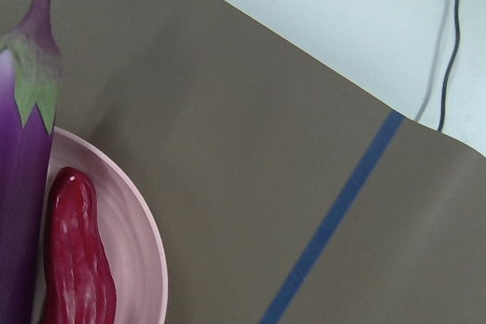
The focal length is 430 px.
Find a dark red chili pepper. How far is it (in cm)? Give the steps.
Pixel: (72, 295)
Edges: (47, 297), (115, 305)
Size in pixels = √((115 - 47)² + (305 - 297)²) = 68 px
True size ≈ 3.9 cm
Depth = focal length × true size / size in pixels = 430 × 3.9 / 68 = 24.7 cm
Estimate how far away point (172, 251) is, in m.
0.291
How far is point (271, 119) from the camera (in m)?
0.303
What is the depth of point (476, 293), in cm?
30.4
